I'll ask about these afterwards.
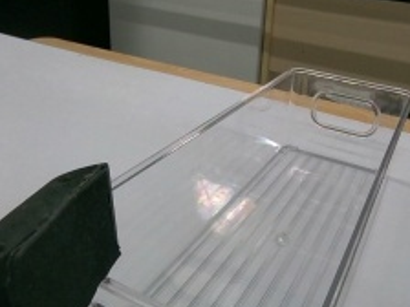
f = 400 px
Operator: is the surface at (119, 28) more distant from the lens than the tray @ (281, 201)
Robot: Yes
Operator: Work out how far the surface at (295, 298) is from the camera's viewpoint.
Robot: I'd estimate 20.4 cm.
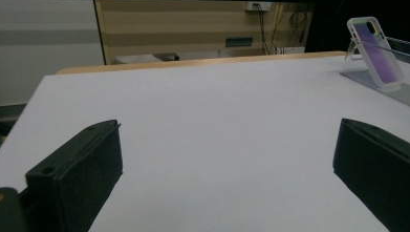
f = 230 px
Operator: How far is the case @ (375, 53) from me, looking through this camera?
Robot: It's roughly 41.8 cm from the lens.
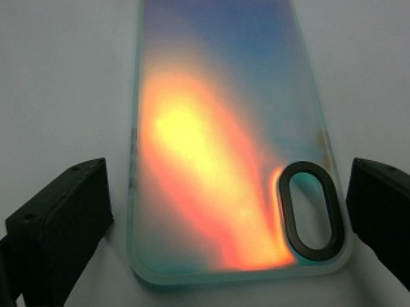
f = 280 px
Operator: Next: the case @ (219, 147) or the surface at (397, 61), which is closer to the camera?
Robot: The case @ (219, 147) is the nearer one.
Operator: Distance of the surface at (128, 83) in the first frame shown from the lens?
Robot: About 50.1 cm from the camera.
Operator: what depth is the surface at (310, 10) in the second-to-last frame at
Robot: 166.3 cm or so.
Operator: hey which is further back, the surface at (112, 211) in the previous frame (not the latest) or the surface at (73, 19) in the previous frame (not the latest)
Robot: The surface at (73, 19) in the previous frame (not the latest) lies farther out.
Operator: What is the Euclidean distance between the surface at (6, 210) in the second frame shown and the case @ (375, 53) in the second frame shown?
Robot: roughly 53.2 cm
